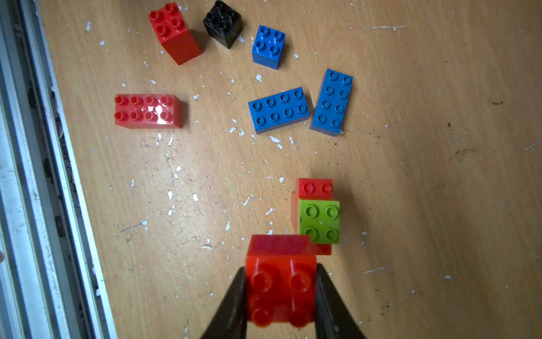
The depth of point (372,177) is 230 mm.
The distance from the camera to point (331,97) is 212 mm.
Point (405,200) is at a depth of 229 mm.
Point (306,114) appears at a camera distance of 212 mm.
The image puts point (397,43) at a depth of 238 mm.
